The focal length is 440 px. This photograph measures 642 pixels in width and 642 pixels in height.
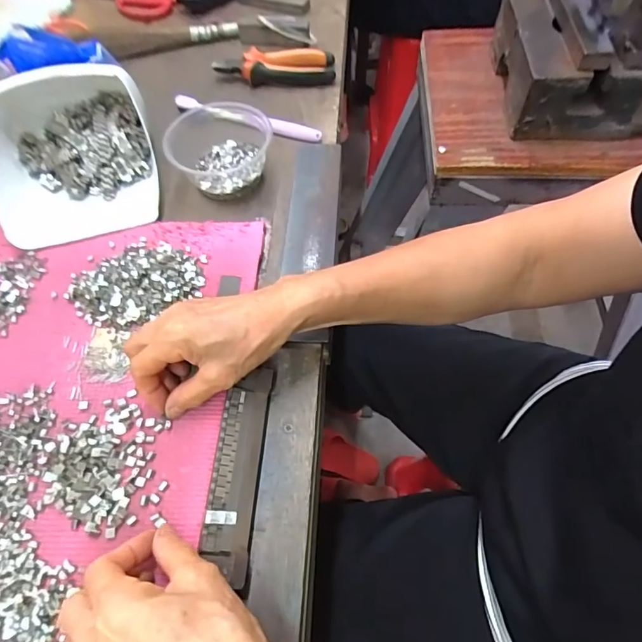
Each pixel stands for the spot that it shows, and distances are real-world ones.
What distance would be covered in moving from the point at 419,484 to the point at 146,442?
60.8cm

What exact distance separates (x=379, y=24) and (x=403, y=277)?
95.5 cm

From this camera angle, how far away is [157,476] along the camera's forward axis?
0.32 meters

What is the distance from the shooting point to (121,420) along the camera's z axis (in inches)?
13.32

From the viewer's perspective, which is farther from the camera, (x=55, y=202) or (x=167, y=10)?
(x=167, y=10)

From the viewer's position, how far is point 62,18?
627 mm

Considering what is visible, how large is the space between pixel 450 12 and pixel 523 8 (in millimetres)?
617

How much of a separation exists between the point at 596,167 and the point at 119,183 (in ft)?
1.78

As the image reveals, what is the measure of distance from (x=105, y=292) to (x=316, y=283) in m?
0.20

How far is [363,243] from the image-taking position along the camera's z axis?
112.4cm

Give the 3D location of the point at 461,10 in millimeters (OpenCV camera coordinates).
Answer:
(336, -742, 1052)

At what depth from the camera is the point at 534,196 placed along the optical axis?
561 millimetres

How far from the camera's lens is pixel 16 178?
1.531 feet

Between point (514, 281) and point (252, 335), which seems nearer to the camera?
point (252, 335)

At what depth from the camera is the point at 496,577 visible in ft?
1.33

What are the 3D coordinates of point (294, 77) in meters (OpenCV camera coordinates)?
(-0.033, -0.306, 0.553)

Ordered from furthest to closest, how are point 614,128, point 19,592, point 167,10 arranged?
point 167,10
point 614,128
point 19,592

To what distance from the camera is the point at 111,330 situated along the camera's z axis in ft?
1.25

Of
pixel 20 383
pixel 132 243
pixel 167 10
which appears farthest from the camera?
pixel 167 10

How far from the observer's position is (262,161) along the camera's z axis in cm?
45.9

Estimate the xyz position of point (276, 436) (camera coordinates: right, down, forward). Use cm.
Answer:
(-3.5, 9.0, 34.3)

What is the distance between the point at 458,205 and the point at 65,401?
0.50m
